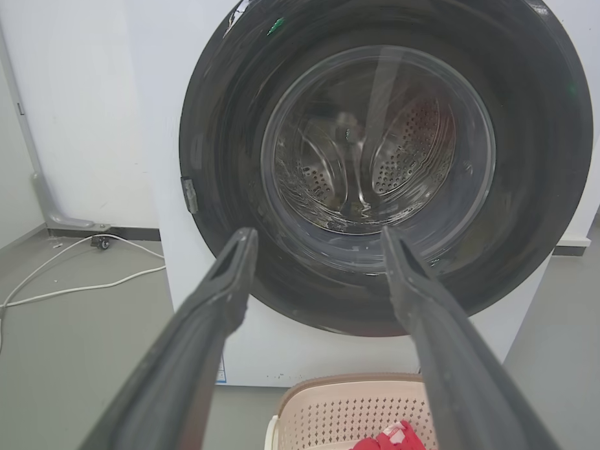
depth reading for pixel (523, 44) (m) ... 0.299
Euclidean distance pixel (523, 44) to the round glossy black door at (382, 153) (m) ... 0.218
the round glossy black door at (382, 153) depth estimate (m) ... 0.475
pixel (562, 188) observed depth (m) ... 0.354
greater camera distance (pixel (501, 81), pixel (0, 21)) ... pixel (0, 21)
